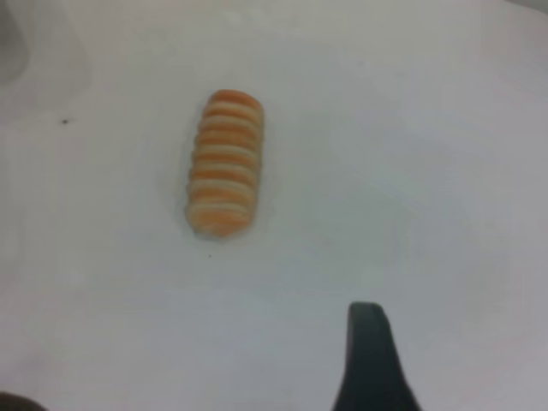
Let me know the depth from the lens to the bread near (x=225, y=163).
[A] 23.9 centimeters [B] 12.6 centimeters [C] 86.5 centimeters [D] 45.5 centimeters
D
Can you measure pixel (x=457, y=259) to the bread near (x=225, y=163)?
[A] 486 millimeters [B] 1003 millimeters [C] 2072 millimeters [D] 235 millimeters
D
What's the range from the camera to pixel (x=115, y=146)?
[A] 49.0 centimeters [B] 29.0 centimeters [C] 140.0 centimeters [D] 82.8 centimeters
A
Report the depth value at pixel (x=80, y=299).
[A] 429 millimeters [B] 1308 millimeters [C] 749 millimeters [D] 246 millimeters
A
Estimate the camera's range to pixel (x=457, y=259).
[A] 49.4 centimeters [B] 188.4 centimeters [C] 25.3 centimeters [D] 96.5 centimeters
A
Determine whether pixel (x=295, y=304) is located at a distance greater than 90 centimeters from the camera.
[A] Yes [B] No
B
